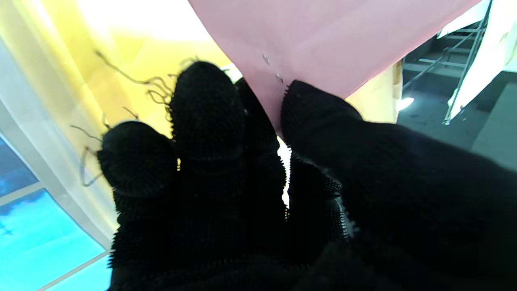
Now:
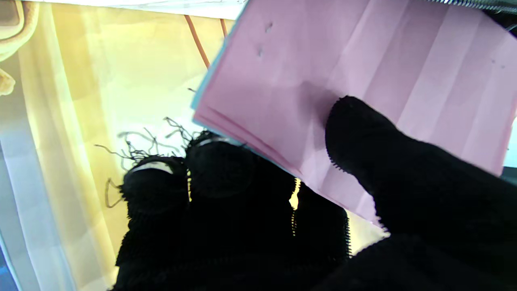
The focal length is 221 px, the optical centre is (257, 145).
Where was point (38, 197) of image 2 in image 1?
[7, 66]
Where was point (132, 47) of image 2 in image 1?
out of view
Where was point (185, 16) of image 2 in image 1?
out of view
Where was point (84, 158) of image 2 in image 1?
[45, 17]
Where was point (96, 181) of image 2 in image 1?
[69, 48]
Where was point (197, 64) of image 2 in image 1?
out of view
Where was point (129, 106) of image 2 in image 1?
out of view
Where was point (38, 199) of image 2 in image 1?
[8, 68]
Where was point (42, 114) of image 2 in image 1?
out of view
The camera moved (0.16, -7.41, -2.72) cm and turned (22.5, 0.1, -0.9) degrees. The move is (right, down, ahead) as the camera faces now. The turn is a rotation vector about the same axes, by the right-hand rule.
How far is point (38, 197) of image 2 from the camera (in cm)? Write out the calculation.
Match in image 1: (7, 66)
Lens distortion: too large to triangulate
Depth ≈ 33.8 cm
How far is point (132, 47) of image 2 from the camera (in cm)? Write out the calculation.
Match in image 1: out of view, so can't triangulate
Depth ≈ 41.8 cm
